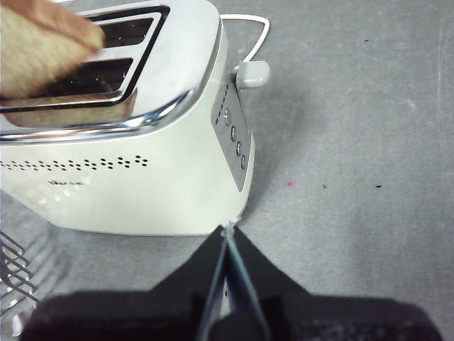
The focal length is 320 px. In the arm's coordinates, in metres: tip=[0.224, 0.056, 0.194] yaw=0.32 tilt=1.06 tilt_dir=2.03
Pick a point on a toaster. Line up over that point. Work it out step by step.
Toaster: at (135, 145)
Spot straight below the gripper: (279, 333)
Error right in the picture: about -0.070 m
Error up in the picture: about 0.080 m
Picture right, in the arm's axes = (cos(yaw), sin(yaw)) = (cos(0.32), sin(0.32)) = (0.949, 0.315)
Picture up, in the arm's axes = (-sin(yaw), cos(yaw)) = (-0.315, 0.949)
Move = error right * picture right + error up * picture up = -0.070 * (0.949, 0.315) + 0.080 * (-0.315, 0.949) = (-0.092, 0.054) m
Goal = tip + move = (0.224, 0.056) + (-0.092, 0.054) = (0.132, 0.110) m
Length of the move = sqrt((-0.092)^2 + 0.054^2) = 0.107 m
Lined up already (within 0.02 m)? 0.107 >= 0.02, so no
